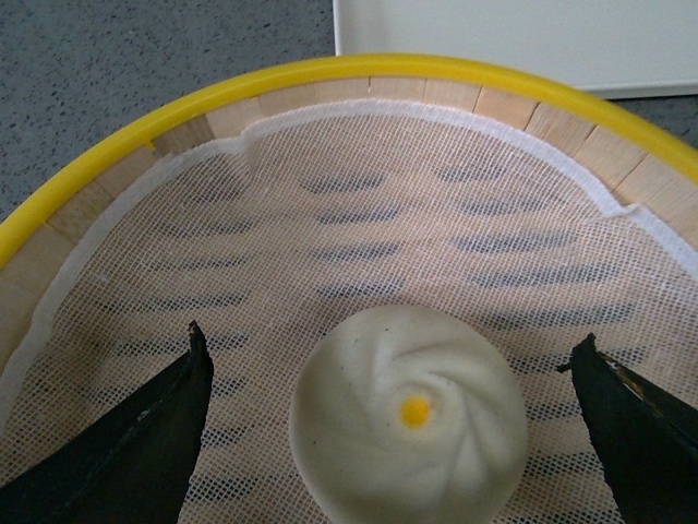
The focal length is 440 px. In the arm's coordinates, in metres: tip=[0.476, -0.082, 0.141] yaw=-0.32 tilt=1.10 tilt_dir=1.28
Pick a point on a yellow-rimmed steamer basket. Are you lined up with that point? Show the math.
Yellow-rimmed steamer basket: at (295, 197)
Going straight down, the gripper lands at: (386, 360)
Gap right in the image ≈ -0.029 m
Gap up in the image ≈ 0.064 m
Image right, in the arm's axes = (cos(yaw), sin(yaw)) = (cos(-0.32), sin(-0.32)) = (0.949, -0.315)
Image up, in the arm's axes = (-sin(yaw), cos(yaw)) = (0.315, 0.949)
Move = gap right × image right + gap up × image up = -0.029 × (0.949, -0.315) + 0.064 × (0.315, 0.949) = (-0.007, 0.070) m
Goal = tip + move = (0.476, -0.082) + (-0.007, 0.070) = (0.469, -0.012) m
Distance to move = √((-0.007)² + 0.070²) = 0.070 m
Lined up (within 0.02 m)? 0.070 ≥ 0.02, so no
